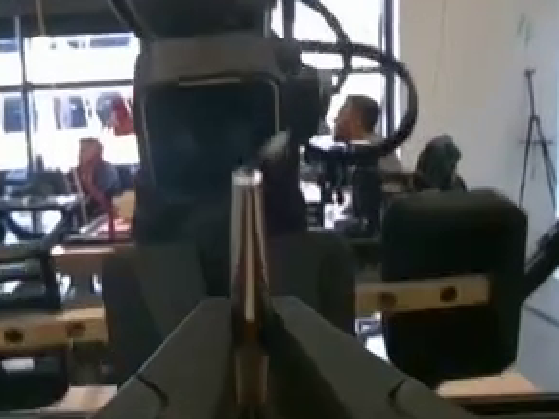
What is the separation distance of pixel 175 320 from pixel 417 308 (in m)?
0.081

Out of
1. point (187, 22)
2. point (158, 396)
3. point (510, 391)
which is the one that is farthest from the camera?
point (510, 391)

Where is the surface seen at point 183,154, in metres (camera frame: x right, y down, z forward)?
(-0.032, -0.018, 0.203)

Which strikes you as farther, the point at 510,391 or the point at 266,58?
the point at 510,391

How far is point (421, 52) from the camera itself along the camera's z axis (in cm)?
405.1

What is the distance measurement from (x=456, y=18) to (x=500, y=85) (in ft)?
1.654

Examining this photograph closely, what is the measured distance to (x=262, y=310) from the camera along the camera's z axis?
0.103 metres

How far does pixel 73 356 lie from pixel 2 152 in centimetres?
415.0

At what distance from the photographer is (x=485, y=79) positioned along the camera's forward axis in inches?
161.43

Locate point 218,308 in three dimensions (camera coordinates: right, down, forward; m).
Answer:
(-0.010, 0.016, 0.100)

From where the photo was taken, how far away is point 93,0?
4.022 metres

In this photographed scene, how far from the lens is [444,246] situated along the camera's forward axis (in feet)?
0.660

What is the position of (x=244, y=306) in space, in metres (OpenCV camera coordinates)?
(-0.006, 0.016, 0.101)

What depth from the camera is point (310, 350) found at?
0.085m

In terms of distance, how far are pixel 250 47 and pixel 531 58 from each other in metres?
4.327

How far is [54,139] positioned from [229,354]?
4.208 meters

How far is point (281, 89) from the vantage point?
0.205 meters

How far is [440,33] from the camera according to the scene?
4059 mm

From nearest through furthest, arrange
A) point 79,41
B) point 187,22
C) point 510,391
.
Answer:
1. point 187,22
2. point 510,391
3. point 79,41

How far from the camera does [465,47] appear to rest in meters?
4.080

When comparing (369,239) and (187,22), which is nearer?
(369,239)

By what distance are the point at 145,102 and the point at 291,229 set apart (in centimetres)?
6.0

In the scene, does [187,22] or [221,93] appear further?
[187,22]
